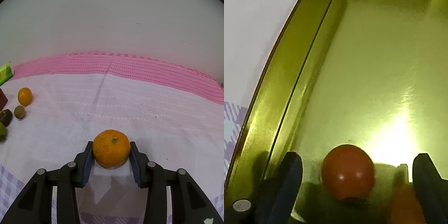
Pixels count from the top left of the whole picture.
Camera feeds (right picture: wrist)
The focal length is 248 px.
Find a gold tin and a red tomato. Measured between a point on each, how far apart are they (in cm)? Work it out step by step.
Gold tin: pixel (282, 70), depth ≈ 13.9 cm
Red tomato: pixel (348, 172), depth ≈ 12.2 cm
Gap in the image plane ≈ 6.6 cm
Depth gap = 13.9 - 12.2 = 1.7 cm
Total distance = sqrt(gap in the image plane^2 + depth gap^2) = sqrt(6.6^2 + 1.7^2) = 6.8 cm
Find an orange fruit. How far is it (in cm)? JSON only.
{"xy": [409, 216], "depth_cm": 11.0}
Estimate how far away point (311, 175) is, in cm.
14.6
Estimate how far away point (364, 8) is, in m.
0.19
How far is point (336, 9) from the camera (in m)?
0.19
